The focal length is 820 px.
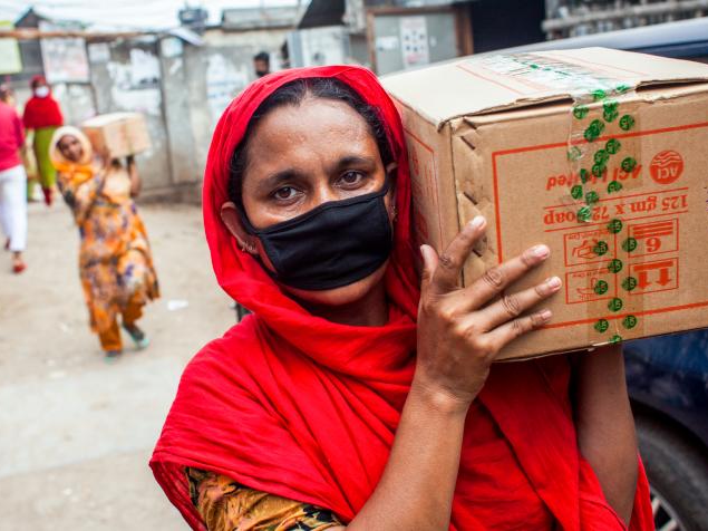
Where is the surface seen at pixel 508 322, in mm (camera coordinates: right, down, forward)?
(212, 79, 1124)

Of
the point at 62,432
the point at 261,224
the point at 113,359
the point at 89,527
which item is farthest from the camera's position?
the point at 113,359

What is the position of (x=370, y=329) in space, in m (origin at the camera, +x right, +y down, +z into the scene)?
(0.03, 0.10, 1.29)

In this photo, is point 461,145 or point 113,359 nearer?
point 461,145

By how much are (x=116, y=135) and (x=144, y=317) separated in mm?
1833

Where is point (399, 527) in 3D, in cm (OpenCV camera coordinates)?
(6, 36, 113)

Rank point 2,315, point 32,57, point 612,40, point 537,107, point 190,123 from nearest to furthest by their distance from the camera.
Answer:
1. point 537,107
2. point 612,40
3. point 2,315
4. point 190,123
5. point 32,57

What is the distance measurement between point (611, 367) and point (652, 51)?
4.52 ft

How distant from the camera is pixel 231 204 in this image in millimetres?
1379

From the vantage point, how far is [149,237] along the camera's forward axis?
1012cm

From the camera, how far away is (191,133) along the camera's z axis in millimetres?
12624

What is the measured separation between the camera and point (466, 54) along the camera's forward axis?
797 cm

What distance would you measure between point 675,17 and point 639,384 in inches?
140

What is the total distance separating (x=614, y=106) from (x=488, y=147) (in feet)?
0.56

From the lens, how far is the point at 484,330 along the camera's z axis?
111 cm

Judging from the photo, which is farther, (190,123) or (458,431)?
(190,123)

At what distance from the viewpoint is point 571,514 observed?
1.31 m

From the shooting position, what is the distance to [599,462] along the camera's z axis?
1.43 meters

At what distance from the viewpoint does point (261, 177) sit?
4.19 ft

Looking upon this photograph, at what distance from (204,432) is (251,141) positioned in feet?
1.51

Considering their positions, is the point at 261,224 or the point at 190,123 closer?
the point at 261,224

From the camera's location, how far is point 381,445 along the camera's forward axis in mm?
1253

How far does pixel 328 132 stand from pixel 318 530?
590 mm
